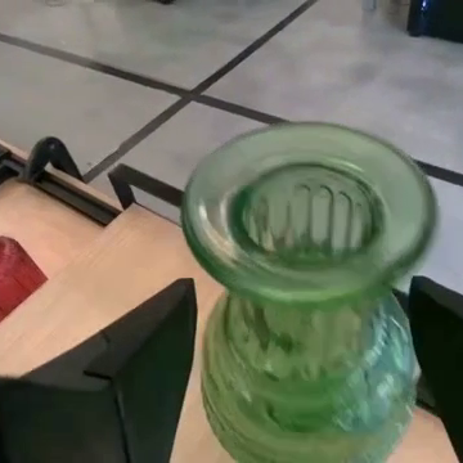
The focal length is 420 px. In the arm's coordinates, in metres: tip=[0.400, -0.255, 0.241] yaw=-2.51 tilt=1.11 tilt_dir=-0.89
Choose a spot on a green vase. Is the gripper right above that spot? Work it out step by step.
Green vase: pixel (308, 212)
Going straight down, the gripper lands at: (296, 298)
Error right in the picture ≈ 0.003 m
Error up in the picture ≈ 0.001 m
Picture right, in the arm's axes = (cos(yaw), sin(yaw)) = (cos(-2.51), sin(-2.51)) = (-0.807, -0.590)
Picture up, in the arm's axes = (-sin(yaw), cos(yaw)) = (0.590, -0.807)
Move = error right * picture right + error up * picture up = 0.003 * (-0.807, -0.590) + 0.001 * (0.590, -0.807) = (-0.002, -0.003) m
Target = tip + move = (0.400, -0.255) + (-0.002, -0.003) = (0.398, -0.258) m
Distance to move = sqrt((-0.002)^2 + (-0.003)^2) = 0.004 m
Lined up (within 0.02 m)? 0.004 < 0.02, so yes
